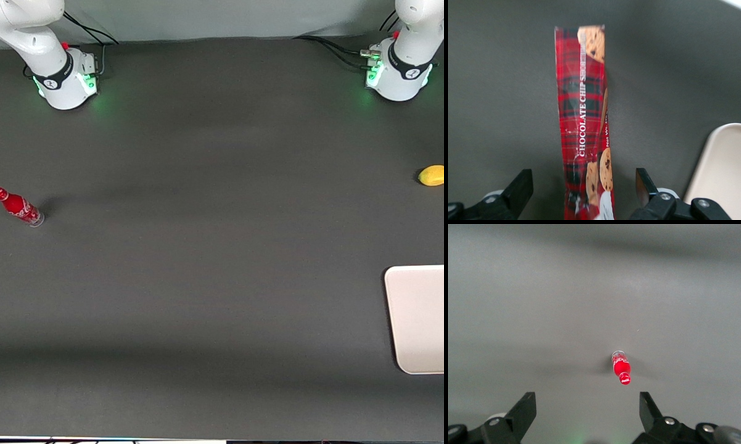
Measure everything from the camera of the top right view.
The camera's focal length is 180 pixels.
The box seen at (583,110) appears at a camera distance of 138 mm.
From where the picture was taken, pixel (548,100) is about 216 mm away.
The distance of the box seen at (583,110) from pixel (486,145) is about 143 mm.
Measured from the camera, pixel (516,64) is 222 mm away.
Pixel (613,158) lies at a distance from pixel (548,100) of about 105 mm.
